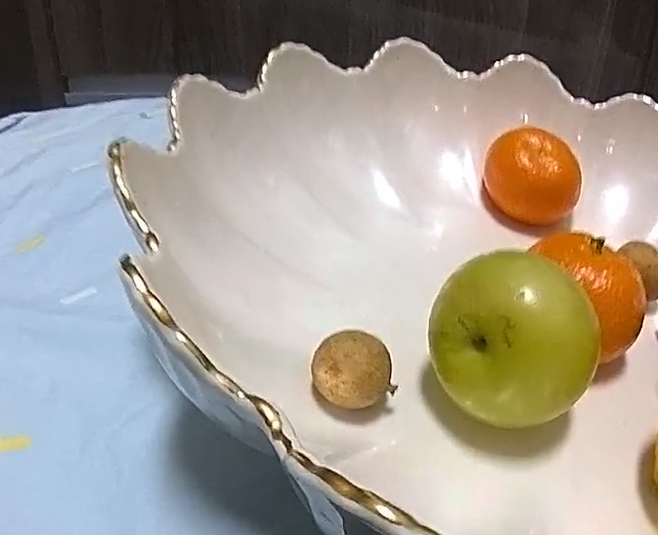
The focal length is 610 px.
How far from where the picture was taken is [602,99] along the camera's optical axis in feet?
1.752

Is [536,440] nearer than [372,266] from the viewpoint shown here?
Yes

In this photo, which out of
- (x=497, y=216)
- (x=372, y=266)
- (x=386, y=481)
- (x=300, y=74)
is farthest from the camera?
(x=497, y=216)

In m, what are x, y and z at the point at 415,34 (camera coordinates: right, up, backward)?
(0.086, 0.224, -0.546)

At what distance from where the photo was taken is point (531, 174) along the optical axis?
0.254 m

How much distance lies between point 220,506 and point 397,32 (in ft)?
1.658

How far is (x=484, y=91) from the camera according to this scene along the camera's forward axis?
0.286 meters

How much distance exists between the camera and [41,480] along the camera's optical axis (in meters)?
0.143

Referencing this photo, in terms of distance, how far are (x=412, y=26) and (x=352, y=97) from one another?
32.3 cm

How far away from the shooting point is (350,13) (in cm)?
54.7

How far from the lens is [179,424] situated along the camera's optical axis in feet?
0.539

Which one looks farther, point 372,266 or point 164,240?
point 372,266

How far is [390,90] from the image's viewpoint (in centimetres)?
27.6

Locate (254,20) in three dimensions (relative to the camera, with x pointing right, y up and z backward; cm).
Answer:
(-6.1, 24.8, -56.6)

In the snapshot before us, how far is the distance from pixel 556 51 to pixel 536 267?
1.487ft

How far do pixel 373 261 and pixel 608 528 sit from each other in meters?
0.130

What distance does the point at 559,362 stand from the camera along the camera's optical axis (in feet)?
0.479
